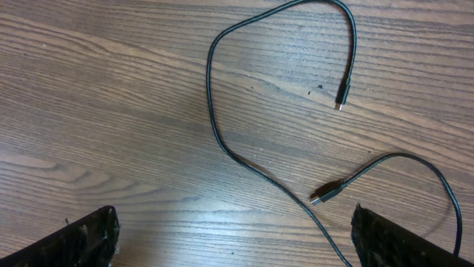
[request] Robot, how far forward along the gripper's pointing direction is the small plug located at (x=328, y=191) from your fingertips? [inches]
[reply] 6.5
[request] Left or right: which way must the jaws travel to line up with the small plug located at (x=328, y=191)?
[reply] right
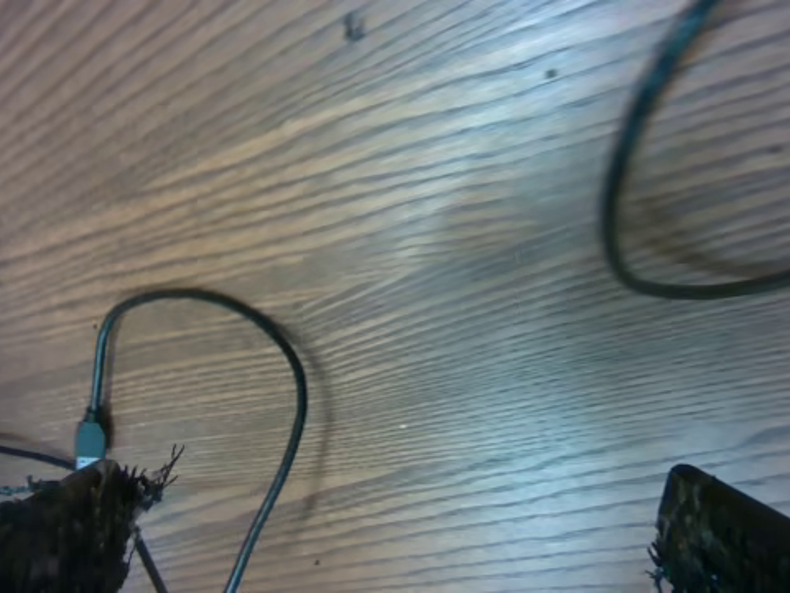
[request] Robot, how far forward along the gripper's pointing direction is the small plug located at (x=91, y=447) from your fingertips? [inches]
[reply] 6.8
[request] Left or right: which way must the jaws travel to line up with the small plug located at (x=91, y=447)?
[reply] left
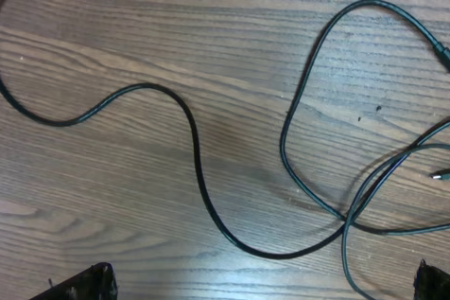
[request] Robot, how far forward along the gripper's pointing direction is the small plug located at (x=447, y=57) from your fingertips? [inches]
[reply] 7.9
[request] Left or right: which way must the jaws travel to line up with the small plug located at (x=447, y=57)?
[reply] right
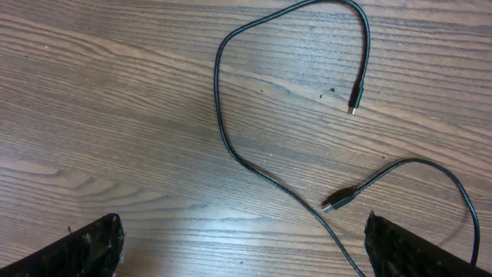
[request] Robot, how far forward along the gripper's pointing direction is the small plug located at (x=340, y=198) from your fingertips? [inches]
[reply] 6.5
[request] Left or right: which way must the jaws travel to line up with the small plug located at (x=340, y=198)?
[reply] right
